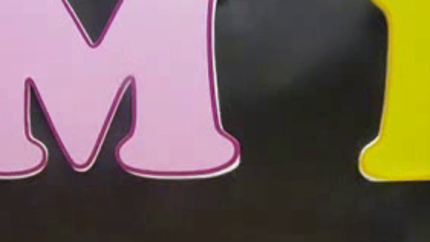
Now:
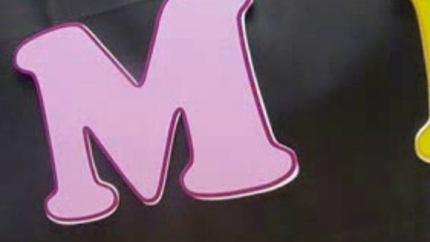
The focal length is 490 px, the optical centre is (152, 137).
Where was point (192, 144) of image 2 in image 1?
[135, 116]
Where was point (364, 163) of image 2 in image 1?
[304, 168]
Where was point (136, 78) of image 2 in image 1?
[93, 39]
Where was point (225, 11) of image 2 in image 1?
out of view
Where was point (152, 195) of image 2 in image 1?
[83, 161]
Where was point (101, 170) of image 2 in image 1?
[36, 127]
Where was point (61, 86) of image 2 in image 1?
[14, 33]
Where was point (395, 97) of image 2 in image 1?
[349, 108]
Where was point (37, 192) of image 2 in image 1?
out of view
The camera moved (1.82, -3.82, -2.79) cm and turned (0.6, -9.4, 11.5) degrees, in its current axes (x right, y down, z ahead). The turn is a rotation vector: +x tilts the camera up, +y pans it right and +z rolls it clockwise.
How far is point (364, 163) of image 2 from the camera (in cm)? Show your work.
In image 1: (304, 168)
Lens distortion: too large to triangulate
Depth by eye ~ 57.2 cm
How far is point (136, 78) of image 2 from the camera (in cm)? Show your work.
In image 1: (93, 39)
Lens distortion: too large to triangulate
Depth by eye ~ 66.0 cm
